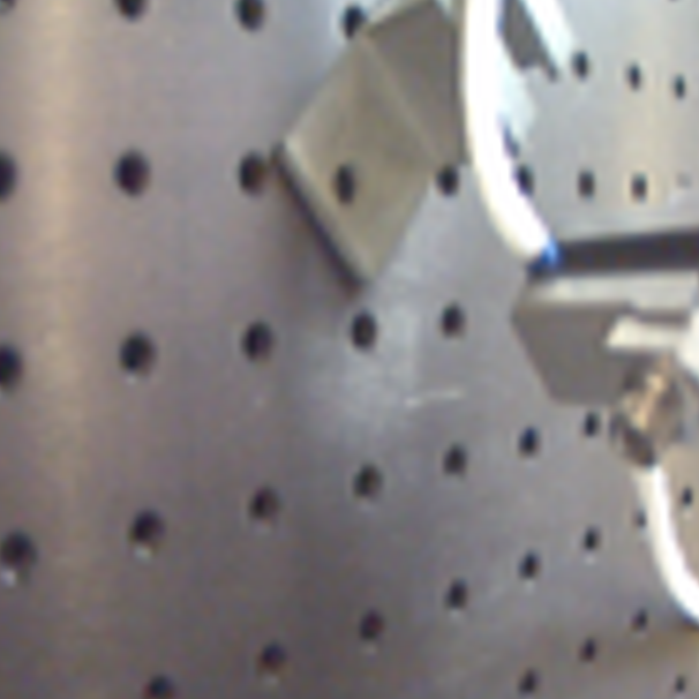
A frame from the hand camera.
### Is the spot at 191,274 at a shallower depth than the spot at 514,379? Return a boolean.
True

### how far apart the metal fixture at pixel 402,101 and the spot at 514,379
Looks like 0.060 m.

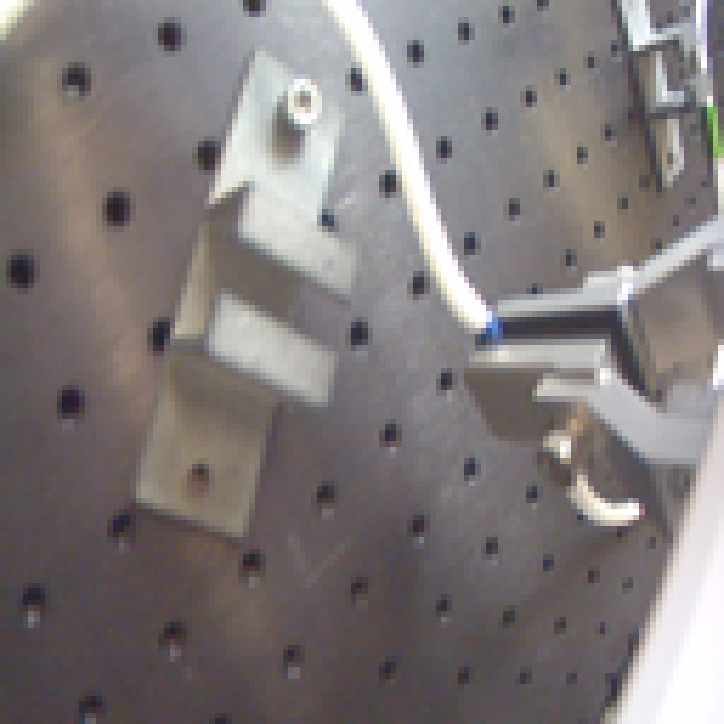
### Is the bracket at pixel 240,313 at a shallower depth than the spot at 681,121? Return a boolean.
True

### how far apart the bracket at pixel 240,313 and the spot at 330,291
Looks like 0.021 m.

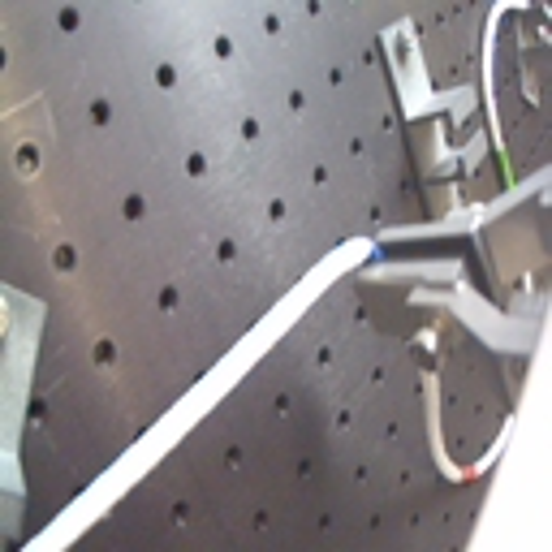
### Is the spot at 325,153 at a shallower depth than the spot at 122,416? Return a boolean.
False

### how far apart the spot at 122,416 and the spot at 325,153
Looks like 0.111 m.

